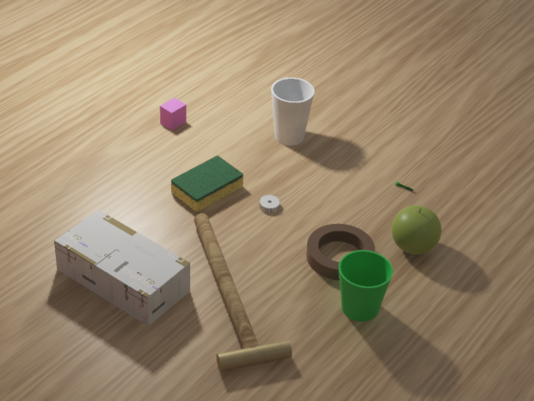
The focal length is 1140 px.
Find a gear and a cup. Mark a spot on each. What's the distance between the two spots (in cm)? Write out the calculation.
Gear: at (269, 204), depth ≈ 197.2 cm
Cup: at (291, 109), depth ≈ 205.4 cm
Offset in the image plane ≈ 17.4 cm
Depth offset = 205.4 - 197.2 = 8.2 cm
Total distance = √(offset in the image plane² + depth offset²) = √(17.4² + 8.2²) = 19.2 cm
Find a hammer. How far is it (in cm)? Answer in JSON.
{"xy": [236, 310], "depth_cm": 175.6}
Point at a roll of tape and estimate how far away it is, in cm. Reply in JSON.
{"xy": [332, 236], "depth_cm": 191.4}
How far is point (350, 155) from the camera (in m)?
2.104
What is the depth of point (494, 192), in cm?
204.3
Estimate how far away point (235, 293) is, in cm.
178.4
